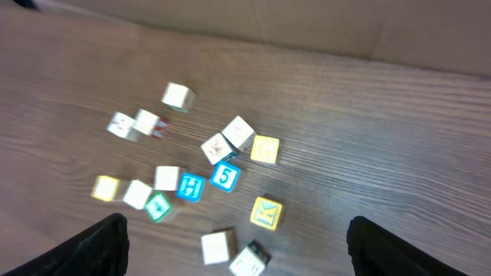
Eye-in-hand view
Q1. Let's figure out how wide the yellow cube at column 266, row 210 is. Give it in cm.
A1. 3.0 cm.

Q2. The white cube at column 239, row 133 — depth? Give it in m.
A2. 0.309 m.

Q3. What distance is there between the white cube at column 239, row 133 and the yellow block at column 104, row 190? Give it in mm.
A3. 203 mm.

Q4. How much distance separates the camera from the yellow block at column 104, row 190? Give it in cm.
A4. 33.9 cm.

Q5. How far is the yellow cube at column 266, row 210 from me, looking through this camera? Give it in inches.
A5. 10.9 in.

